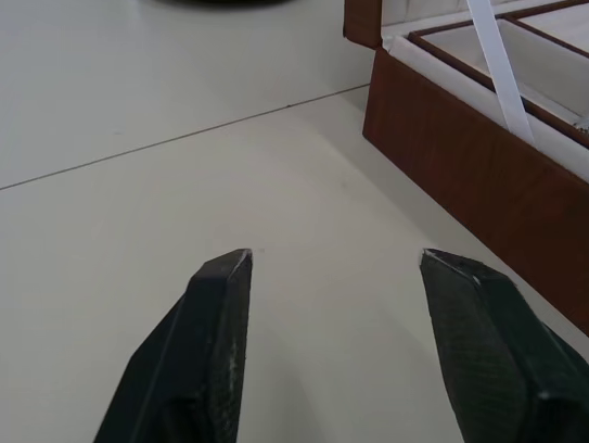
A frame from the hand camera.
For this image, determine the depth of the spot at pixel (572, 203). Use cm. Its depth is about 14.8 cm.
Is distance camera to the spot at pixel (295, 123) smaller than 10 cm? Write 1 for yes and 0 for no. 0
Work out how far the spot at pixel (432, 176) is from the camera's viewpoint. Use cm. It's 20.8 cm away.
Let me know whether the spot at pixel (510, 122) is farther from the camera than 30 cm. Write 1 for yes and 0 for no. 0
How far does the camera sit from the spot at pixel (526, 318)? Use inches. The camera is 2.5 in from the spot at pixel (526, 318).
